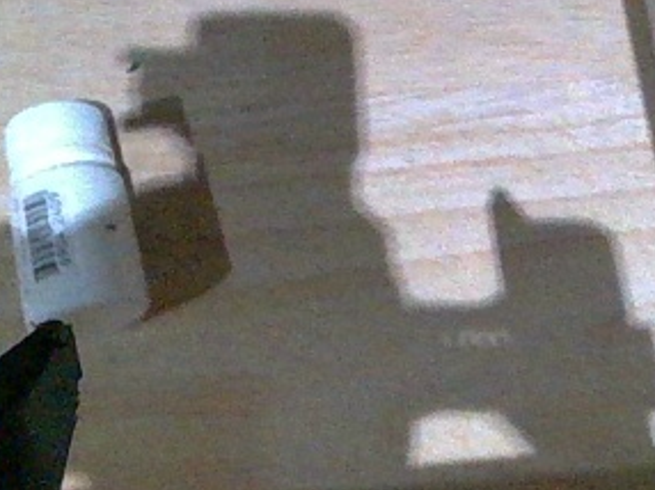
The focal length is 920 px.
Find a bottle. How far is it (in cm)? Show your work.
Location: (76, 246)
Edges: (54, 101), (89, 325)
Size in the image = sqrt((89 - 54)^2 + (325 - 101)^2) = 227 px
Physical size ≈ 5.8 cm
Depth = focal length * physical size / size in the image = 920 * 5.8 / 227 = 23.5 cm
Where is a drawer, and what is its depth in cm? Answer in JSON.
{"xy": [509, 227], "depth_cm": 24.9}
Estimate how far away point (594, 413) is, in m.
0.229
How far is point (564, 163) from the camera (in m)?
0.256
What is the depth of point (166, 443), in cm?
23.0
